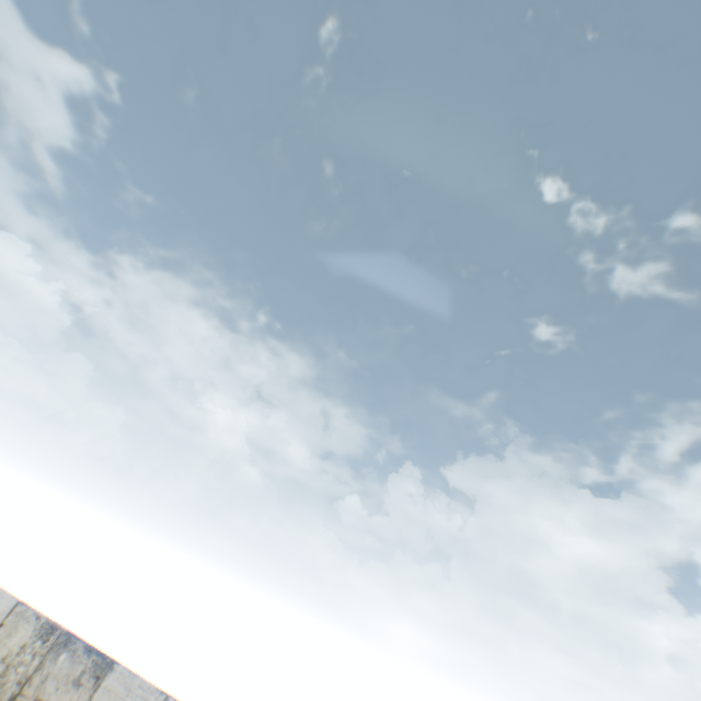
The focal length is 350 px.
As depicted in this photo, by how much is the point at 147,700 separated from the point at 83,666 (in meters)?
1.38

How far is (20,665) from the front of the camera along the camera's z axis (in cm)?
623

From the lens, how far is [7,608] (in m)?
6.81

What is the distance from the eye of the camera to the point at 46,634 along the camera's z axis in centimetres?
650

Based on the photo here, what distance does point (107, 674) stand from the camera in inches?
239

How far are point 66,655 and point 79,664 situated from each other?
1.08 feet

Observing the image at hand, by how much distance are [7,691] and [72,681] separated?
1115mm

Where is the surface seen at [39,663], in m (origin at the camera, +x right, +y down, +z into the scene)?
(-5.52, 5.56, 6.23)

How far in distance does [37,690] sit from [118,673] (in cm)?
136

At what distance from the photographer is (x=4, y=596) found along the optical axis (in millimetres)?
6945

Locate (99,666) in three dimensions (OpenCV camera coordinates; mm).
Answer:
(-4410, 5543, 6148)

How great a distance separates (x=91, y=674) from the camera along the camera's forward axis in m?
6.09

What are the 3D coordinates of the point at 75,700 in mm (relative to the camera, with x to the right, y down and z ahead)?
(-4624, 5874, 5883)

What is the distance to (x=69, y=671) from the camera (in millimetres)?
6125

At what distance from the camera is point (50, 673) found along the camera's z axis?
6.13m

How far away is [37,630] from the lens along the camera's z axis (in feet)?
21.5
